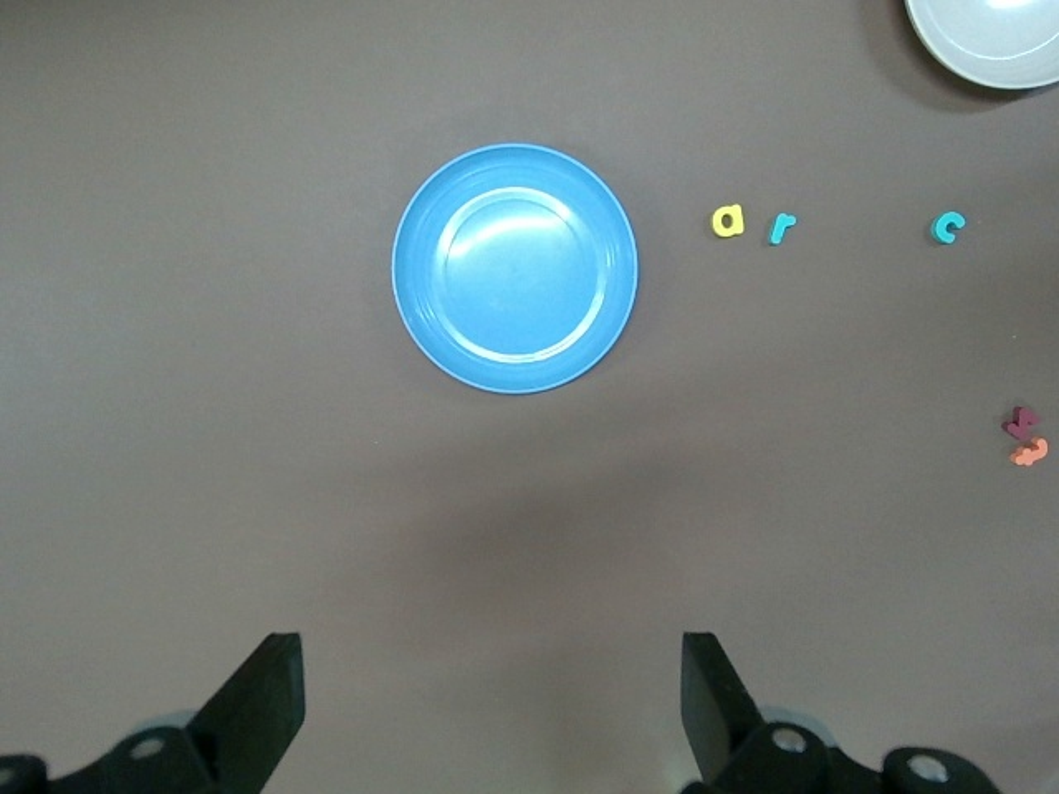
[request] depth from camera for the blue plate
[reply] approx. 52.7 cm
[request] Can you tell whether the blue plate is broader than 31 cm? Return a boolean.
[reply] false
